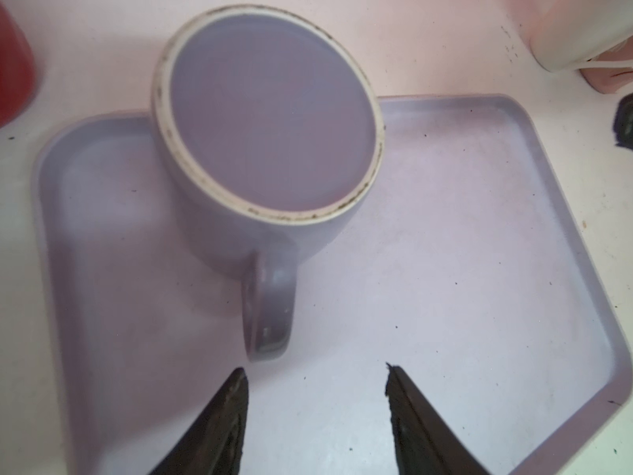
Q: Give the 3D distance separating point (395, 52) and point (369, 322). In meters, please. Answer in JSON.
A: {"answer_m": 0.222}
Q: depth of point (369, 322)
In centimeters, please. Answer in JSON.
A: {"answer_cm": 17.1}
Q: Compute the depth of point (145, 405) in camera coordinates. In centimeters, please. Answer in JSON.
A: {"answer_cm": 12.6}
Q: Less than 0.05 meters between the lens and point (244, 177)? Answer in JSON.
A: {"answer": false}
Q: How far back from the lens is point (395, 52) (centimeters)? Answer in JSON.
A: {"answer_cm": 23.9}
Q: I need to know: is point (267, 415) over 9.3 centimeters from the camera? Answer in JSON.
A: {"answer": true}
